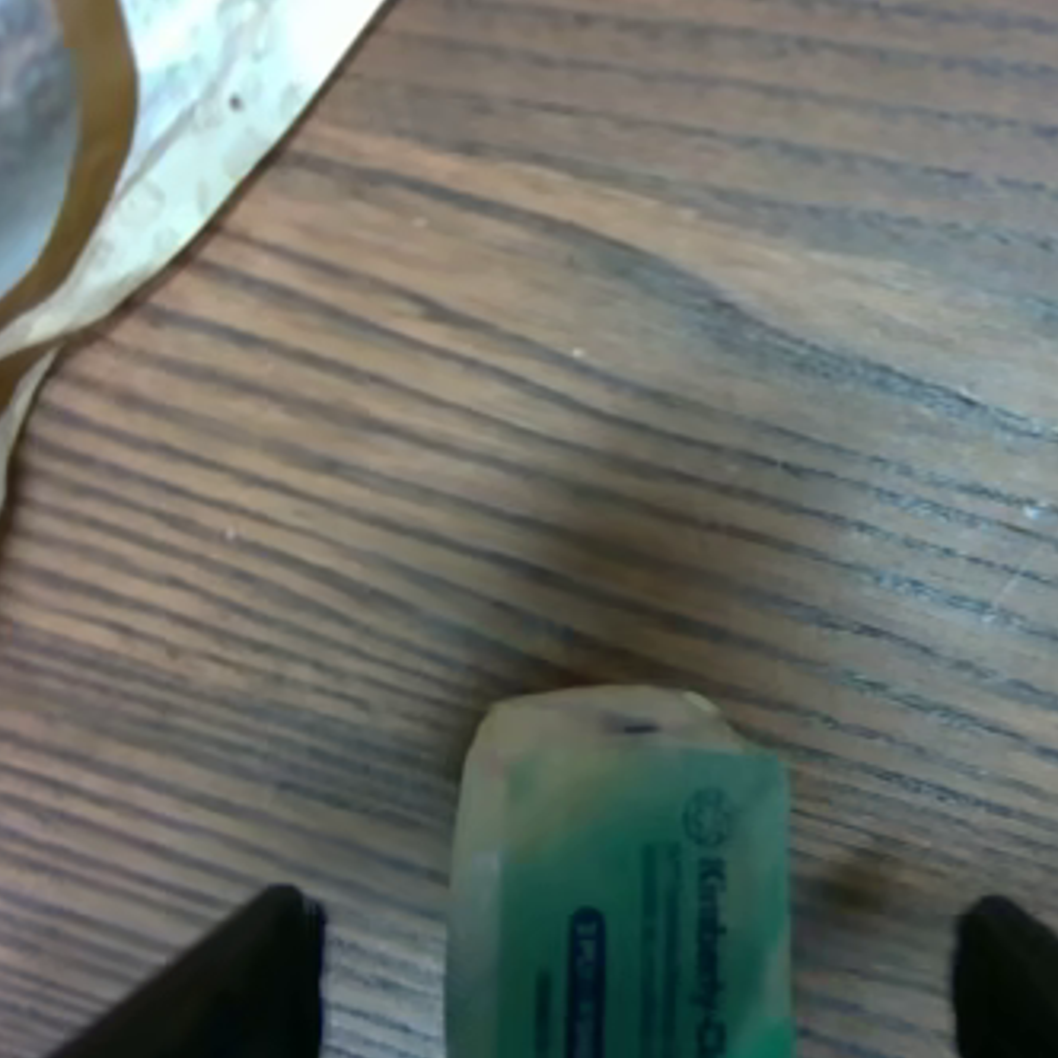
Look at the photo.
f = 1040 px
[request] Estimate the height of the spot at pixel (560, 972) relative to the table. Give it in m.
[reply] approx. 0.053 m
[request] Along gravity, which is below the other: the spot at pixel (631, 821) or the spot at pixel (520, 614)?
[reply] the spot at pixel (520, 614)
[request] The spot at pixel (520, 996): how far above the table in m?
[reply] approx. 0.053 m
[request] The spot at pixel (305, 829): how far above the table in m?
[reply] approx. 0.000 m
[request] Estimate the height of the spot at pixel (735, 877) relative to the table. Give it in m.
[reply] approx. 0.050 m
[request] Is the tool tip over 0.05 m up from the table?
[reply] no
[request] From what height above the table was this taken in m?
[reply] approx. 0.126 m
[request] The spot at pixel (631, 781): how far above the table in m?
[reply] approx. 0.052 m
